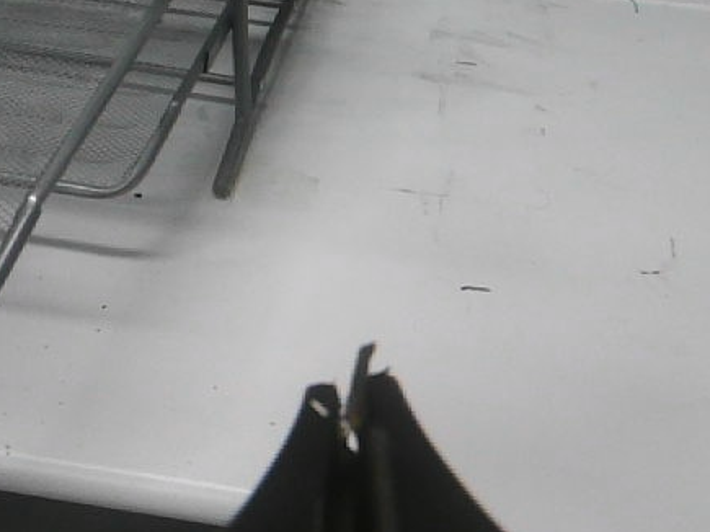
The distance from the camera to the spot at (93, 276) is 42.2 cm.
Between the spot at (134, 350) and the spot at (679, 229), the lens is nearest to the spot at (134, 350).
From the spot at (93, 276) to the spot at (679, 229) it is 32.7 cm.
